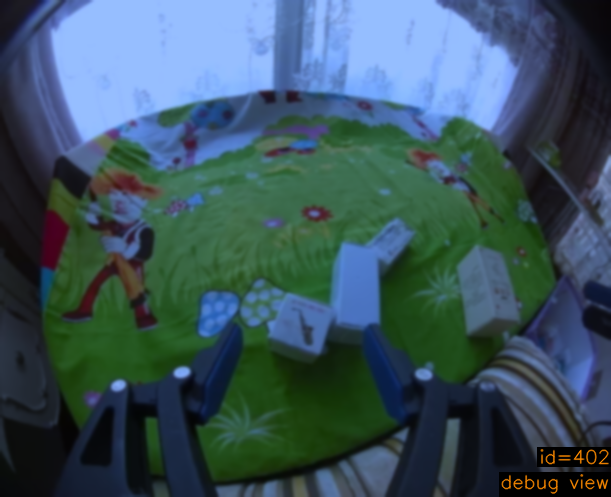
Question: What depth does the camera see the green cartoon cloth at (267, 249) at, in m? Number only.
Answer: 0.263

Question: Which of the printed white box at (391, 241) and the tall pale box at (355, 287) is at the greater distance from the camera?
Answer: printed white box

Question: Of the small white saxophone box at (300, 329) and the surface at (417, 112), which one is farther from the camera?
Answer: surface at (417, 112)

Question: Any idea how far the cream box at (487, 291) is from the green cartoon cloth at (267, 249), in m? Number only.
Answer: 0.250

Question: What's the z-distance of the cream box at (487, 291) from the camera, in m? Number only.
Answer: 0.192

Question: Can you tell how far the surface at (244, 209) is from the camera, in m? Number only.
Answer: 0.300

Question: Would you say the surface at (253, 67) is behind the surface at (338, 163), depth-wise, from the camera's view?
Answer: yes

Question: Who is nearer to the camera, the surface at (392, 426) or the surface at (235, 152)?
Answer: surface at (392, 426)

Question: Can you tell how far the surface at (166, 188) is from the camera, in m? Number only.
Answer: 0.326

